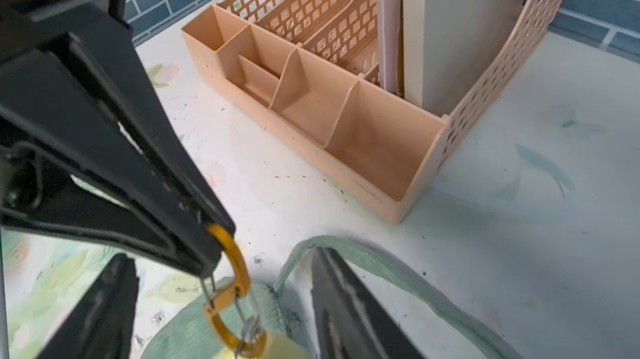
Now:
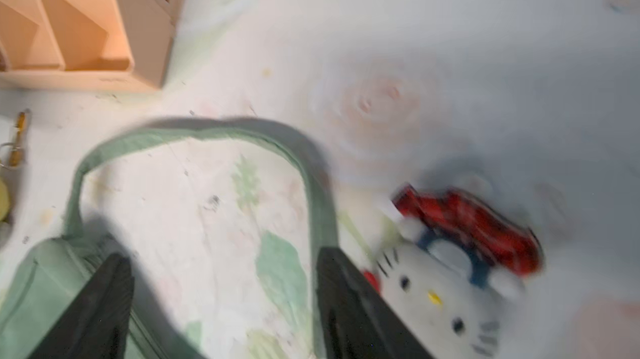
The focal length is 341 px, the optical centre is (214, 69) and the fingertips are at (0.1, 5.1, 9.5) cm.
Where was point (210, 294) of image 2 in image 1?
out of view
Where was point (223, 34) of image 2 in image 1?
[486, 223]
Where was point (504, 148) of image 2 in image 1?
out of view
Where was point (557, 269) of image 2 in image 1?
out of view
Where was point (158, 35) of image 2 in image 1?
[424, 181]
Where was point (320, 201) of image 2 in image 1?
out of view
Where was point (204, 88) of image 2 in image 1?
[444, 260]
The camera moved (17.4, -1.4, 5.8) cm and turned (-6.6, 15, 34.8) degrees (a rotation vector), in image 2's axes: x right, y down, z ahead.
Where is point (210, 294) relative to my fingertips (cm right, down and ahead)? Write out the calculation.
Same point in image 1: out of view, so can't triangulate
Estimated depth ~ 23.7 cm
Right of the camera ~ -0.3 cm
Down from the camera ~ 14.6 cm
Offset = (right, down, depth) - fingertips = (-0.3, 14.6, 23.7) - (0.1, 5.1, 9.5) = (-0.4, 9.5, 14.2) cm
Is that point where the fingertips would close? no
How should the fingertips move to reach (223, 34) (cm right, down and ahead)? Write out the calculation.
Same point in image 1: (486, 223)
Lens distortion: small
Without the rotation = (486, 223) rotated by (6.6, -15, -34.8) degrees = (383, 35)
Parallax in x = 383 - 223 = 160 px
Pixels from centre = 383 - 214 = 169 px
Depth = (focal length * move right - pixels from centre * move ahead) / parallax = (341 * 17.4 - 169 * 5.8) / 160 = (5933.4 - 980.2) / 160 = 4953.2 / 160 = 31.0 cm
Right of the camera ~ 0.8 cm
Down from the camera ~ -3.0 cm
Offset = (right, down, depth) - fingertips = (0.8, -3.0, 31.0) - (0.1, 5.1, 9.5) = (0.7, -8.1, 21.5) cm
Is that point where the fingertips would close? no
